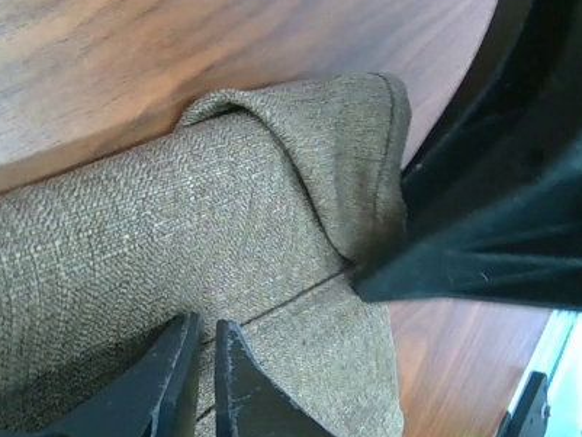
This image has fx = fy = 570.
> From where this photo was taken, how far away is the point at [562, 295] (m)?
The point at [562, 295] sits about 0.177 metres away.
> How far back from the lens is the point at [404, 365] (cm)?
Roughly 28.3 centimetres.
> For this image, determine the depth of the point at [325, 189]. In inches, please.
Roughly 7.1 inches.
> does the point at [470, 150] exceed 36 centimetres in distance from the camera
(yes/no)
no
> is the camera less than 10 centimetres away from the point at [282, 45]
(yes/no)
no
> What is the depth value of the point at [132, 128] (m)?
Roughly 0.134 metres.
